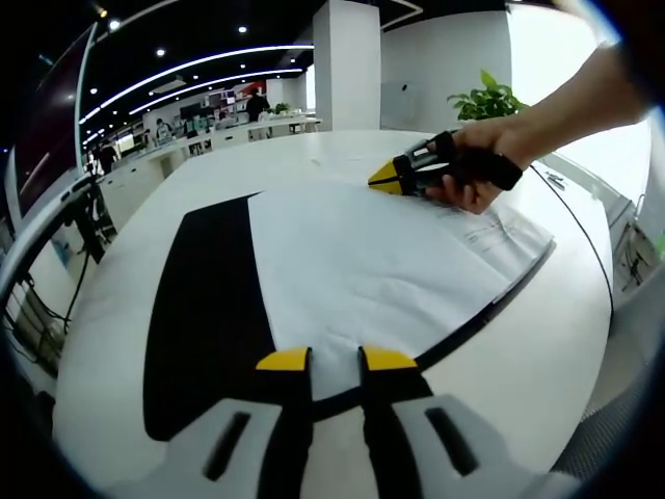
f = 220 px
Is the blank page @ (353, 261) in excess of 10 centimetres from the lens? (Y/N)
Y

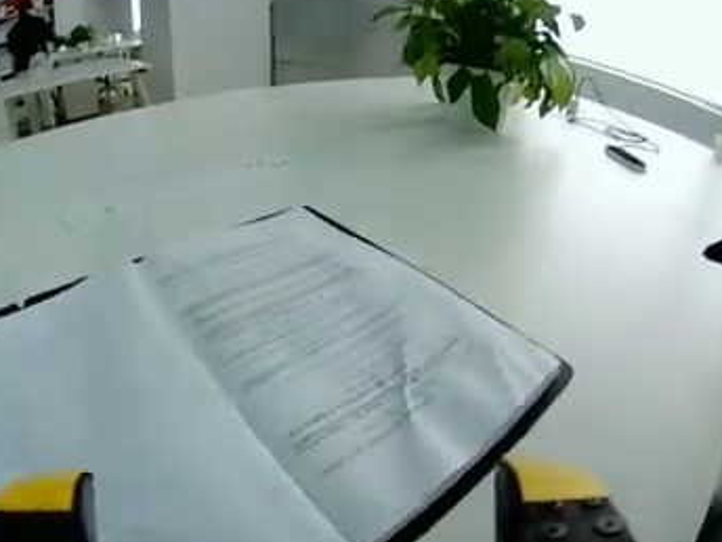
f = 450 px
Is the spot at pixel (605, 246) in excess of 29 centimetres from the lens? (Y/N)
Y

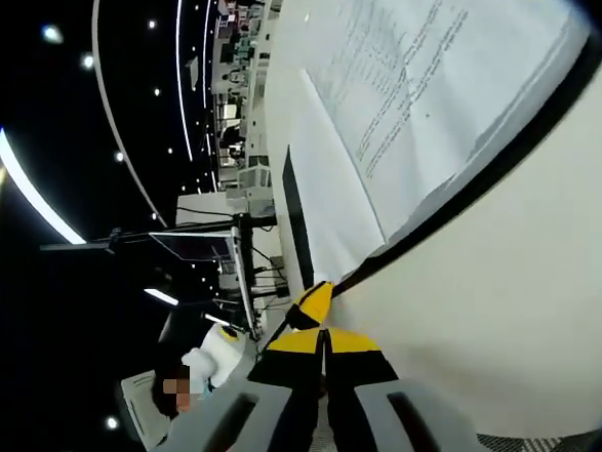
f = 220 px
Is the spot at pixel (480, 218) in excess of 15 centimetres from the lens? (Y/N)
N

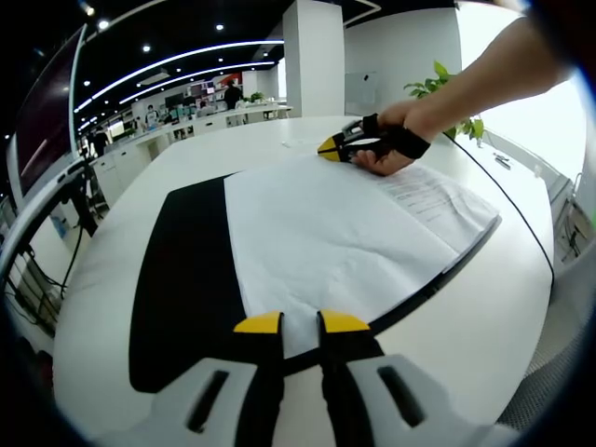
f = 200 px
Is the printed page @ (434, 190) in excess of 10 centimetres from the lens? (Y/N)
Y

